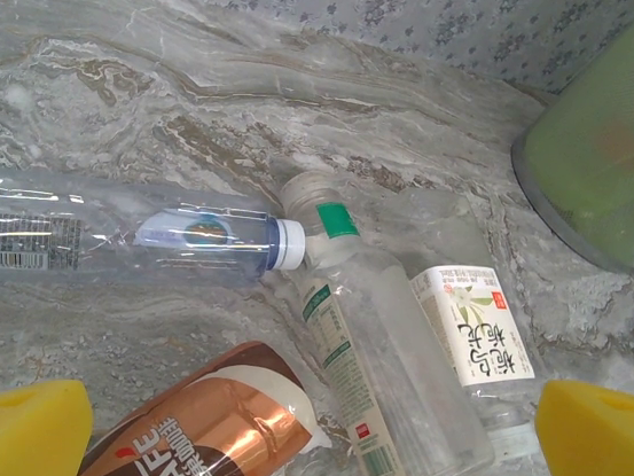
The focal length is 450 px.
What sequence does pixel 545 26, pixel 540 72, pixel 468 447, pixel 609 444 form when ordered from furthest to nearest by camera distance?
pixel 540 72 → pixel 545 26 → pixel 468 447 → pixel 609 444

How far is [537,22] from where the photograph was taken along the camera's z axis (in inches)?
24.41

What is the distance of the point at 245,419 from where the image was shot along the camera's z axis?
0.622ft

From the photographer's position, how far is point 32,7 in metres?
0.339

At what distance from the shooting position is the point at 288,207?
0.311 meters

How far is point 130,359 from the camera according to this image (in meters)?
0.239

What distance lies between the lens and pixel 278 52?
0.450m

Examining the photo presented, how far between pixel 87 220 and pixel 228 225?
0.235ft

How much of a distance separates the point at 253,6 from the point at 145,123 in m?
0.230

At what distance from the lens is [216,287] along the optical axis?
28.4 cm

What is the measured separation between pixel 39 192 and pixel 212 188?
12.9 centimetres

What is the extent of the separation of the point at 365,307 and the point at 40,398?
0.190m

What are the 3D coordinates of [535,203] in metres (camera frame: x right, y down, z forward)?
(0.244, -0.038, 0.505)

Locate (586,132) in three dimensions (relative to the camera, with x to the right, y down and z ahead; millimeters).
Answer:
(275, -108, 462)

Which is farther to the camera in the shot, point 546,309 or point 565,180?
point 565,180

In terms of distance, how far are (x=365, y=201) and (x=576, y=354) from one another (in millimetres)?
234

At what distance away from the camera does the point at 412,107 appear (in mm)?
507

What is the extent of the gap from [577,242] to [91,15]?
0.520 meters

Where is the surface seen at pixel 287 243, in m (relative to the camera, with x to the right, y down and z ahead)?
(-0.018, 0.003, 0.275)

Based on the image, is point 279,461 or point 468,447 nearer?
point 279,461

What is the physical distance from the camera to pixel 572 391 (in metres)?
0.084

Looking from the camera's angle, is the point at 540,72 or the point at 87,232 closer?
the point at 87,232

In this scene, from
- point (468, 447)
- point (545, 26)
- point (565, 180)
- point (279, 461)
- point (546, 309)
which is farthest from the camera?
point (545, 26)
